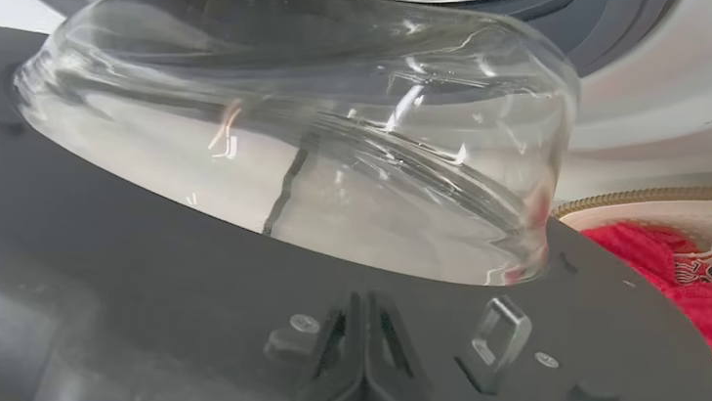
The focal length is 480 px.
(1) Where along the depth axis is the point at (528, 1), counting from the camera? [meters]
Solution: approximately 0.369 meters
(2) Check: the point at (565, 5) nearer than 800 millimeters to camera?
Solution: yes
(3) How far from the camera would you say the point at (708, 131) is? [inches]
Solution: approximately 12.8 inches
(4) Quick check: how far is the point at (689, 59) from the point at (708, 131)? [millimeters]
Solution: approximately 89 millimeters
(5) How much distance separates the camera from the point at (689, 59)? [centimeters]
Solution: approximately 26.3 centimeters
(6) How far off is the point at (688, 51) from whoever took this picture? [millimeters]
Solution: approximately 256 millimeters
